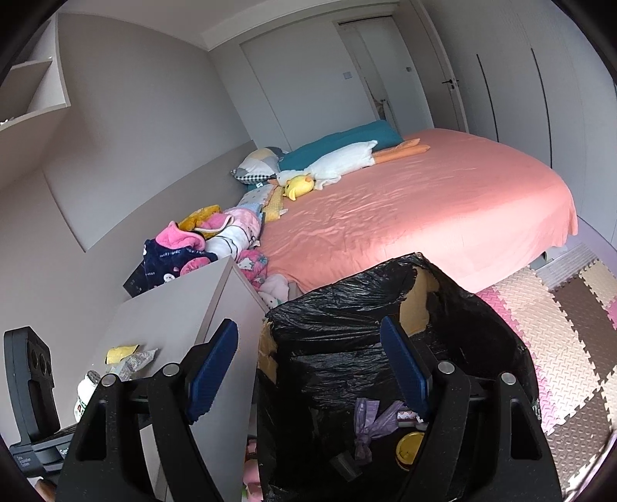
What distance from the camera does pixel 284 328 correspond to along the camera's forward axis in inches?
17.31

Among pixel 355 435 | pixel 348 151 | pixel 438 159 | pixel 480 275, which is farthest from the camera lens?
pixel 348 151

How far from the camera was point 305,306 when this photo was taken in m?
0.43

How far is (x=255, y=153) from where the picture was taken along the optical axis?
1951mm

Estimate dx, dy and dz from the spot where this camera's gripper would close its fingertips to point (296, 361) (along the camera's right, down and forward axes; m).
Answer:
(-0.028, 0.173, 0.330)

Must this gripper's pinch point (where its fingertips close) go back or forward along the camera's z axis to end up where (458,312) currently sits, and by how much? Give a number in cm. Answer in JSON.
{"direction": "forward", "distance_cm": 17.0}

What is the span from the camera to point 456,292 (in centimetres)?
28.7

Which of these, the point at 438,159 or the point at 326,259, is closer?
the point at 326,259

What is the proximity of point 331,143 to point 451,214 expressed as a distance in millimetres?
1289

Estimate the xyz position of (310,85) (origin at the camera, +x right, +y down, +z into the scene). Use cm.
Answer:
(1.1, -212.5, 231.5)

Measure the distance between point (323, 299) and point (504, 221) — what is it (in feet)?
2.72

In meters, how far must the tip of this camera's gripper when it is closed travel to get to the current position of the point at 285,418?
0.28

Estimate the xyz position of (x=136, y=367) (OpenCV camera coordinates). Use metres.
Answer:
(-0.270, 0.168, 0.268)

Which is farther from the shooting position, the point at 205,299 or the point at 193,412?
the point at 205,299

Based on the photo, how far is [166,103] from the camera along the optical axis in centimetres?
105.9

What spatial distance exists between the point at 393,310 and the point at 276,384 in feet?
0.87

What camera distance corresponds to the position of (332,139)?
175.8 cm

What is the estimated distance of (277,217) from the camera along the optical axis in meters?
1.35

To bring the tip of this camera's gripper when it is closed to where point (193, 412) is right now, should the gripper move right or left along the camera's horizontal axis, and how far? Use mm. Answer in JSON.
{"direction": "left", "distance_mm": 41}

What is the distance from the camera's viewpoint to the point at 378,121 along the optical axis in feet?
5.95

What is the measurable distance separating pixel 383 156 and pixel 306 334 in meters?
1.43

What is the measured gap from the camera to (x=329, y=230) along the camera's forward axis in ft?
3.33

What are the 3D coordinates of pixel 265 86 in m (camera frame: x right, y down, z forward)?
(-0.534, -2.116, 2.282)

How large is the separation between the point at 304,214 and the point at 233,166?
104.7 centimetres

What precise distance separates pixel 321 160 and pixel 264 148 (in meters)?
0.76

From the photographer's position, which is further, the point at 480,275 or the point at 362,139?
the point at 362,139

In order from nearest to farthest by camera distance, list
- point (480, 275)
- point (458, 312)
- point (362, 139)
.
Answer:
point (458, 312) → point (480, 275) → point (362, 139)
